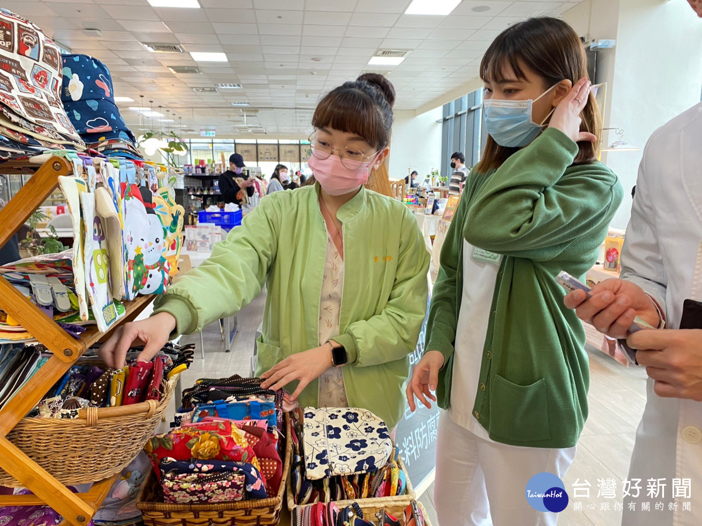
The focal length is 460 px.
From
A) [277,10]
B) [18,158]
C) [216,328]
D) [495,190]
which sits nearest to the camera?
[18,158]

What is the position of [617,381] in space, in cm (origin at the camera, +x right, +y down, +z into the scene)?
(205, 92, 354)

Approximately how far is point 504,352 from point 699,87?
7.27 m

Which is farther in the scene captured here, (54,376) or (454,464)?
(454,464)

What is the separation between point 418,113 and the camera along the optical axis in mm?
17047

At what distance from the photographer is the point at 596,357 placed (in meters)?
4.09

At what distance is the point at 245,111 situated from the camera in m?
17.0

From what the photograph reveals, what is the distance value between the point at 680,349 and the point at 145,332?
95 centimetres

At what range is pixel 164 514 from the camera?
2.91ft

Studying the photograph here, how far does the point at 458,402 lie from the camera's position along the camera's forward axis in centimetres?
124

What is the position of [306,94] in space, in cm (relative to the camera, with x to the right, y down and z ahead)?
(-133, -508, 1388)

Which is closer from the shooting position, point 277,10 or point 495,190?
point 495,190

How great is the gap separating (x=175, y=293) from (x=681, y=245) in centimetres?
101

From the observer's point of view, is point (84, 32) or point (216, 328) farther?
point (84, 32)

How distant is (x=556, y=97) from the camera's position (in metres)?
1.11

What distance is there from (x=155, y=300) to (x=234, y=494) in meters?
0.47

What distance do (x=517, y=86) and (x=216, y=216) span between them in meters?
4.35

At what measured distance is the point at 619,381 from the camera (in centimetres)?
355

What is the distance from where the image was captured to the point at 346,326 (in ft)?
4.25

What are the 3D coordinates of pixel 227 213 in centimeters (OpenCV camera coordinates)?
(-136, -55, 510)

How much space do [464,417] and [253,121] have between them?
1995 cm

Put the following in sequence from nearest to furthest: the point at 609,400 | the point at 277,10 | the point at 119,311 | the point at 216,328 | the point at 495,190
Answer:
the point at 119,311 < the point at 495,190 < the point at 609,400 < the point at 216,328 < the point at 277,10

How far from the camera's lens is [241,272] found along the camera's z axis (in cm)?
119
